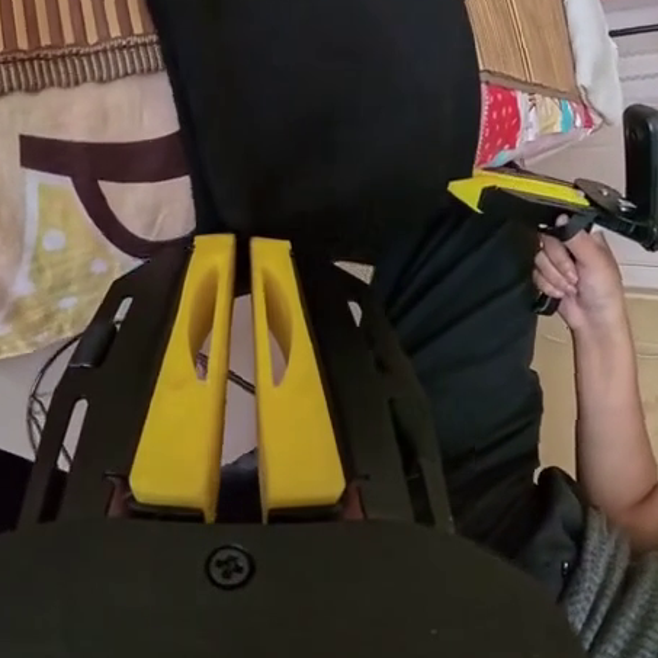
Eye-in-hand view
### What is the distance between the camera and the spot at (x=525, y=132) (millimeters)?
The camera is 517 millimeters from the spot at (x=525, y=132).

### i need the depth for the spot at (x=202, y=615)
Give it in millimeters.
46 millimeters from the camera.

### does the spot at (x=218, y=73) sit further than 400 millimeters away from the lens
no

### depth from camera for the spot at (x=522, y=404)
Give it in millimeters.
Somewhere near 480 millimeters.

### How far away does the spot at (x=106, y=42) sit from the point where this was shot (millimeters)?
Somewhere near 122 millimeters.

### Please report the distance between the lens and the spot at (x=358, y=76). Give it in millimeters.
219 millimeters from the camera.

